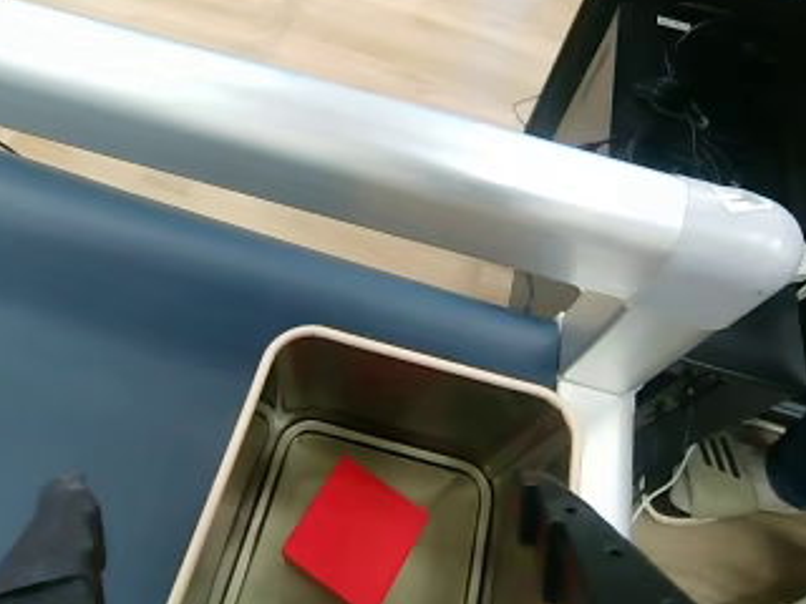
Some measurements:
Operator: Give your best guess for how wide the red cube is. (in mm) Reply in plain English.
Robot: I'd put it at 32 millimetres.
